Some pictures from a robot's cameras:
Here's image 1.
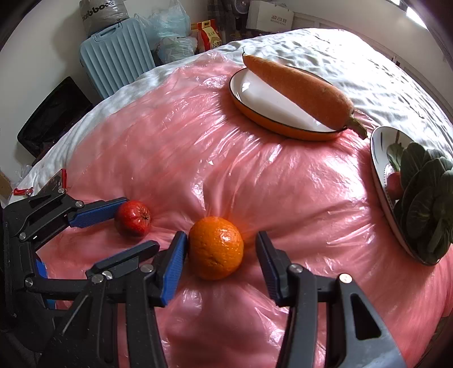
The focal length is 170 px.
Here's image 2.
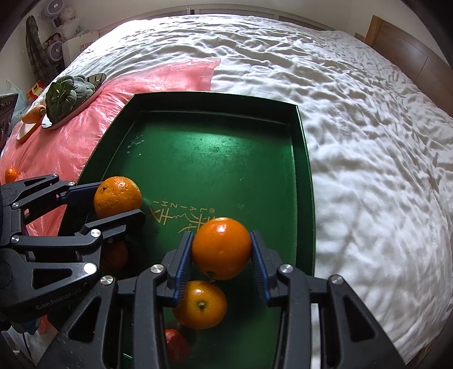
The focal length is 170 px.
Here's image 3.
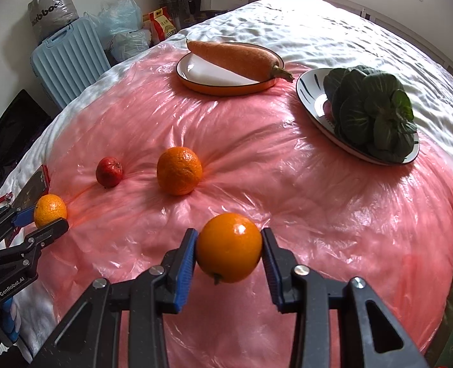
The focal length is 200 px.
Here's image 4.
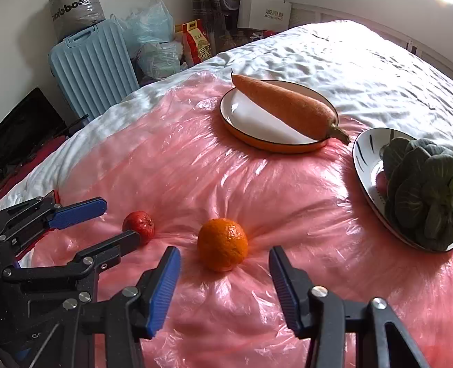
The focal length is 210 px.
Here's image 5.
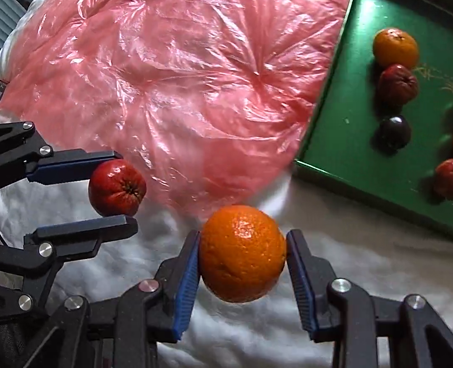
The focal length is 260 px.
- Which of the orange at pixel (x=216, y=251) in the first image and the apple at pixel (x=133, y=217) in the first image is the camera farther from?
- the apple
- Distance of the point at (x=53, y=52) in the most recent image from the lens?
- 27.6 cm
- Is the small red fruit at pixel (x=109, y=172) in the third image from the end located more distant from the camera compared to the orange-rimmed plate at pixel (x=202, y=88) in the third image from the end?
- nope
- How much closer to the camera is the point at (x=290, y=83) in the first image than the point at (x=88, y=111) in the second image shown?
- 4.9 cm
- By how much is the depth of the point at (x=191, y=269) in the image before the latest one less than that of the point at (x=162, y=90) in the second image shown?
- 4.9 cm
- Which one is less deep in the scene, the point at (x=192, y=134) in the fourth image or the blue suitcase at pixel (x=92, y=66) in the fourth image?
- the point at (x=192, y=134) in the fourth image
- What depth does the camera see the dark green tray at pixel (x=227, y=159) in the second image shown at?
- 17.9 cm
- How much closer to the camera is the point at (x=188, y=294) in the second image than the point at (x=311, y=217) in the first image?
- 3.0 cm
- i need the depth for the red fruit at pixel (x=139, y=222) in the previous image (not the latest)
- 18.3 cm
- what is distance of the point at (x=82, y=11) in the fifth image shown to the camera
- 30.8 cm
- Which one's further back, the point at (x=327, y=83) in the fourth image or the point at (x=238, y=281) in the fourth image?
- the point at (x=327, y=83) in the fourth image
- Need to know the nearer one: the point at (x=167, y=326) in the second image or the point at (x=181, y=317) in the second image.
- the point at (x=181, y=317) in the second image
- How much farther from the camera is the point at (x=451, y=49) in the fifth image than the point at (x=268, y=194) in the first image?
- 4.1 cm
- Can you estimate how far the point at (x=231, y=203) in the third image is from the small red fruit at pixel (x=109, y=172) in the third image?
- 12.9 cm
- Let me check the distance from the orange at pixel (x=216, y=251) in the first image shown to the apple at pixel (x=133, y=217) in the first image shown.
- 7.1 cm
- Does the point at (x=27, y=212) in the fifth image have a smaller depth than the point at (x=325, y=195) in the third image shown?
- nope
